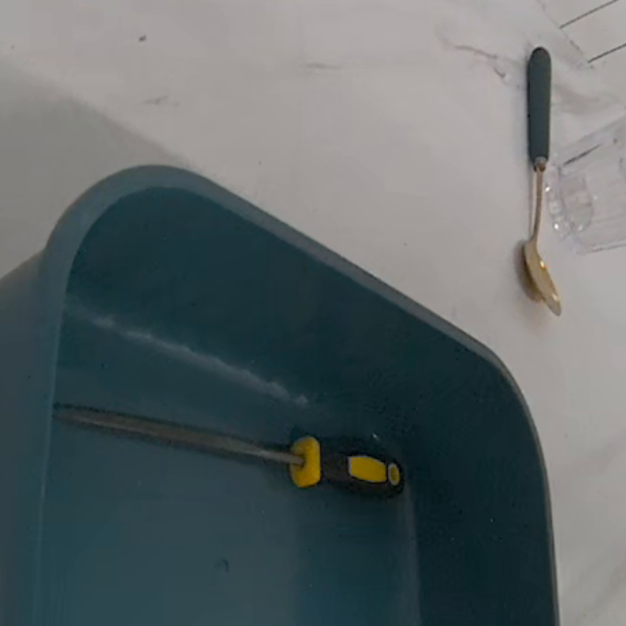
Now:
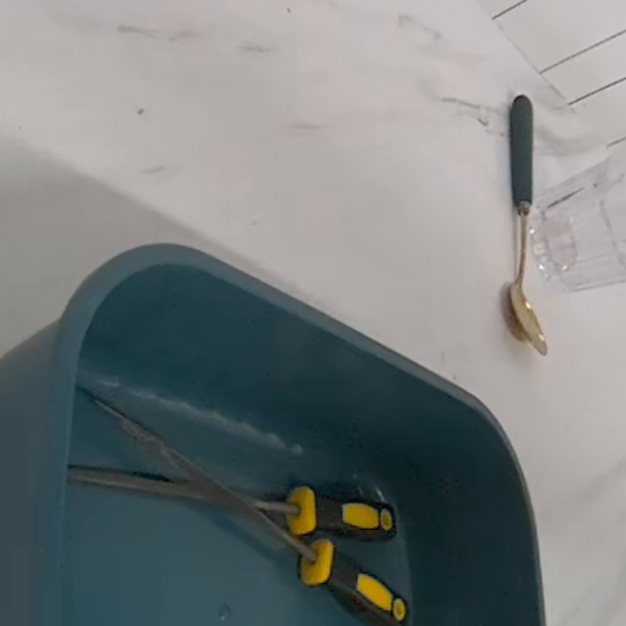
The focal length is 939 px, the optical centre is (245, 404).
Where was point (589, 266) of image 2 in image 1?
[605, 226]
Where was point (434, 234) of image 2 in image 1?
[447, 187]
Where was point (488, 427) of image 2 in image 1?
[504, 384]
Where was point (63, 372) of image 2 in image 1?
[50, 299]
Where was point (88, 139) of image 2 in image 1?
[86, 66]
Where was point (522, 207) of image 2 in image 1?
[538, 164]
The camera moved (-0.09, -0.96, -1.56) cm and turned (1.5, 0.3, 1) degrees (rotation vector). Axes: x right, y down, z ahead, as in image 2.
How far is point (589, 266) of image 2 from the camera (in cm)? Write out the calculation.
In image 1: (605, 226)
Lens distortion: small, but non-square pixels can throw off triangulation
Estimated depth ≈ 62.2 cm
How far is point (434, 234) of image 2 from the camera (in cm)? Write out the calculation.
In image 1: (447, 187)
Lens distortion: small, but non-square pixels can throw off triangulation
Estimated depth ≈ 54.4 cm
